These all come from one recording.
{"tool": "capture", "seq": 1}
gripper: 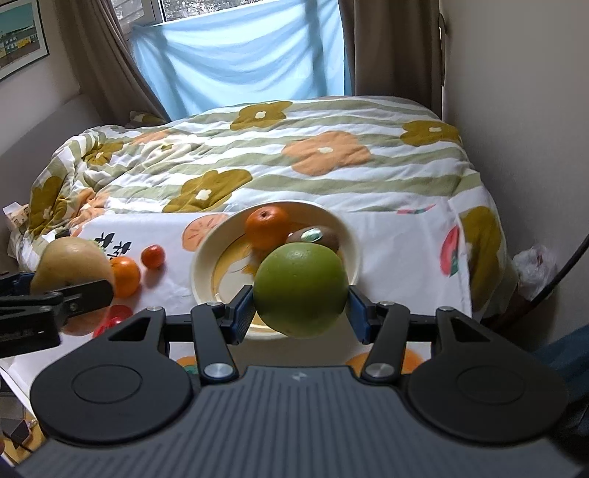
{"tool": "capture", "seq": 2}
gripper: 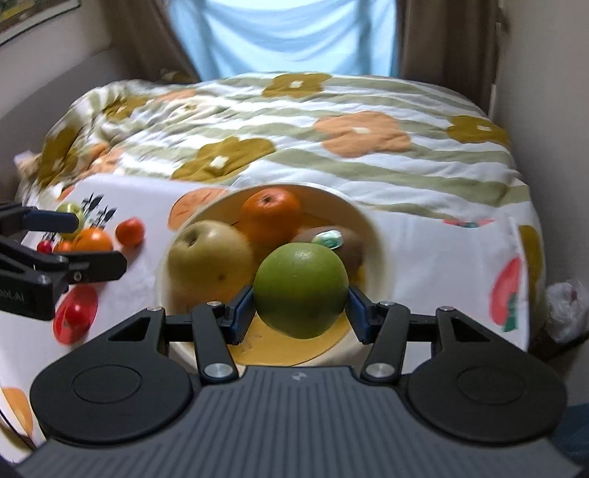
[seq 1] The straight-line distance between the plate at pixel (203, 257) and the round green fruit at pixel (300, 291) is 0.246 metres.
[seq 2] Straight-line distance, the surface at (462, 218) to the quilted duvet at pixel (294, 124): 0.554 metres.
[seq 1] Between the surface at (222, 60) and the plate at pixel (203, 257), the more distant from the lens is the surface at (222, 60).
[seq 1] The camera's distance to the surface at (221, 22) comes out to 1.210 metres.
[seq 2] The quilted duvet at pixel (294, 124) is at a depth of 0.806 metres.
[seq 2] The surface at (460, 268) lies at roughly 0.227 metres from the camera.
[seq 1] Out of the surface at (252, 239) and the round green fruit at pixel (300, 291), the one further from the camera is the surface at (252, 239).
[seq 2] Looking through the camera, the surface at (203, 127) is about 0.912 metres away.
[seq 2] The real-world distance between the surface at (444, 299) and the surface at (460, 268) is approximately 0.040 metres.
